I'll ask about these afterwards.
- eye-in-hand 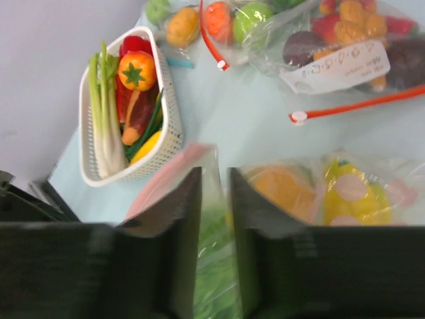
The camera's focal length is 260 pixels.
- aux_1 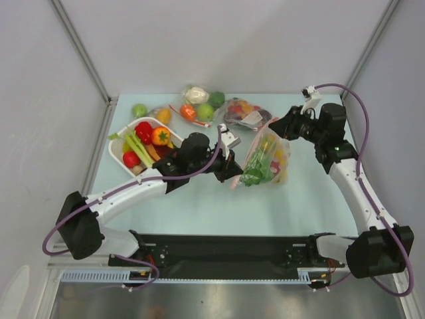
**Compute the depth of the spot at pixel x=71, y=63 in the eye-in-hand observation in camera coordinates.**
Approximately 767 mm

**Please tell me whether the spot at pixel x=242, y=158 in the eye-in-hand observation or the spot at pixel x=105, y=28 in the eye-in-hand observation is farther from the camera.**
The spot at pixel x=105, y=28 in the eye-in-hand observation

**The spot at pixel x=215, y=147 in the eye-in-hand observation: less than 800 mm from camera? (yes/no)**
Yes

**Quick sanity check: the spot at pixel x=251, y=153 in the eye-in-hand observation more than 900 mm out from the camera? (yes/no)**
No

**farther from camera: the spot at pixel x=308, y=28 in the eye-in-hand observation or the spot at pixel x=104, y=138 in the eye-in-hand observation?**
The spot at pixel x=104, y=138 in the eye-in-hand observation

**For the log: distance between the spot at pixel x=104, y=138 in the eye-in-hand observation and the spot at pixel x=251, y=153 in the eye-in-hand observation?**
Approximately 311 mm

